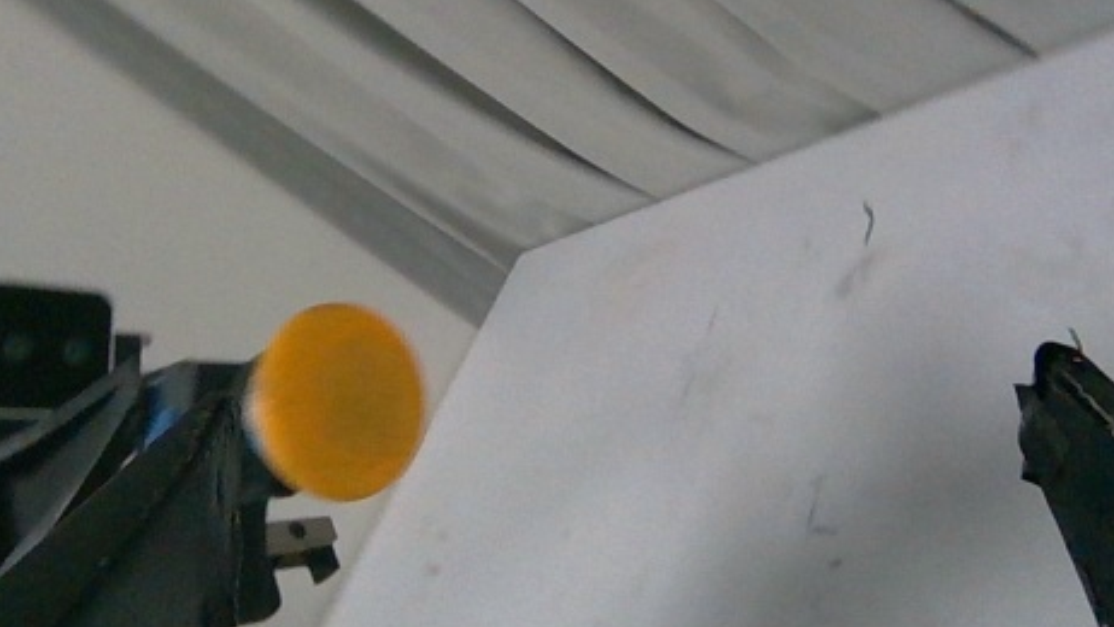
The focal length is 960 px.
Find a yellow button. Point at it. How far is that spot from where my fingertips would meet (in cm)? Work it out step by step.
Where the fingertips would meet: pixel (593, 396), depth ≈ 10.0 cm
Yellow button: pixel (336, 391), depth ≈ 18.1 cm
Ahead = object depth - fingertip depth = 18.1 - 10.0 = 8.1 cm
Right of the fingertips ≈ -4.2 cm
Down from the fingertips ≈ 1.7 cm
Straight-line distance = sqrt(ahead^2 + right^2 + down^2) = sqrt(8.1^2 + (-4.2)^2 + 1.7^2) = 9.3 cm
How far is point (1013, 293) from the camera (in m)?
0.439
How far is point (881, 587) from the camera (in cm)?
40.2
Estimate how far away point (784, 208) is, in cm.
64.4
